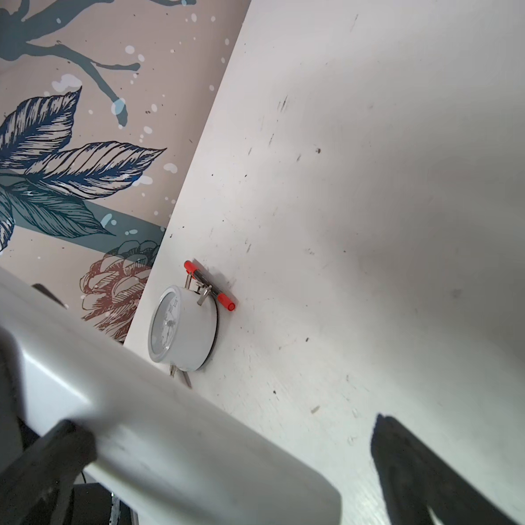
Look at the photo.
> If a sonar at the camera pinged, whose echo would come back last, the remote control or the round clock?
The round clock
> In a depth map from this camera where larger values mean farther, would the round clock have a smaller value than the remote control?
No
> Would a gripper entering from the right border of the photo reach the round clock sooner than one entering from the left border?
No
